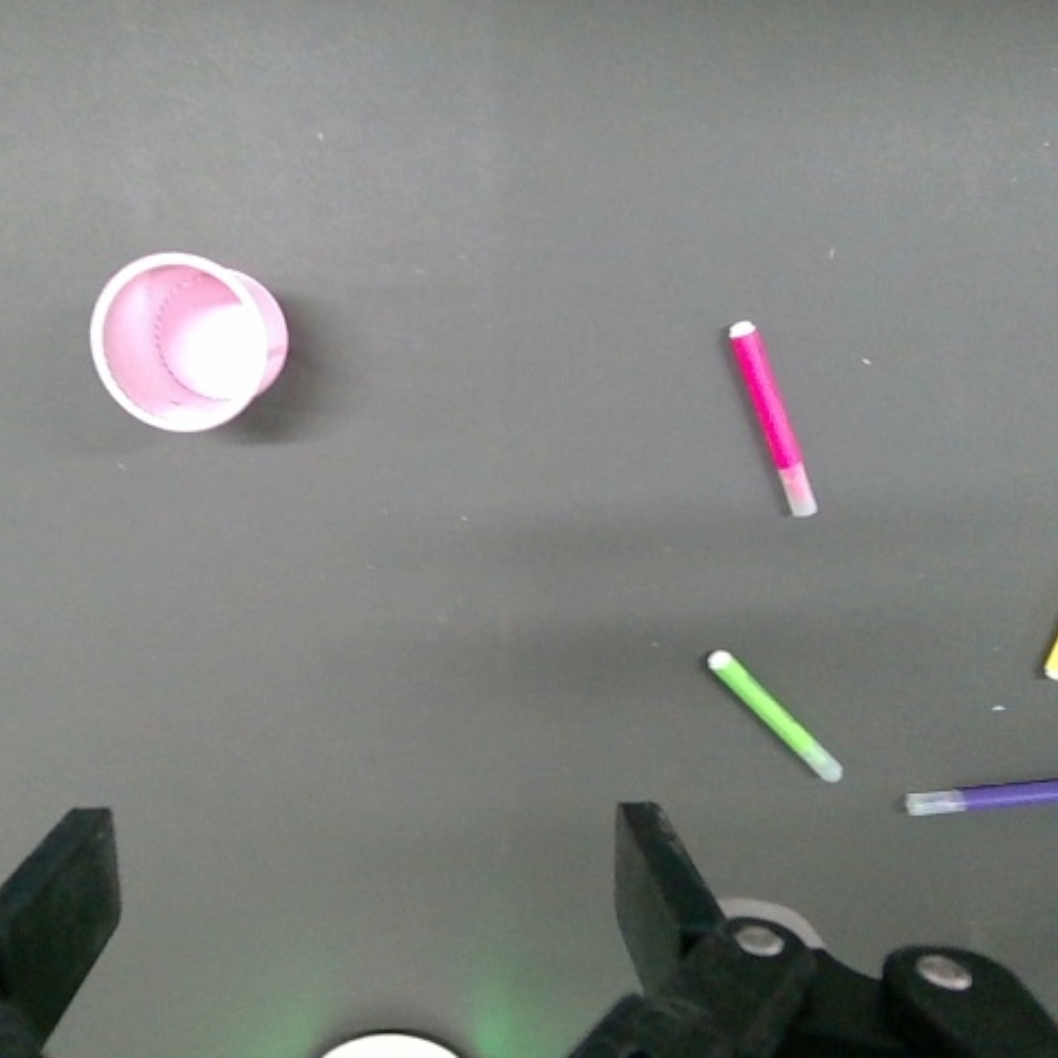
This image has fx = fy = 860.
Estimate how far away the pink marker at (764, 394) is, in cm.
56.3
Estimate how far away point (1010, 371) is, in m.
0.54
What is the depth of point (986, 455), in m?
0.55
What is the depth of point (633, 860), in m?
0.14
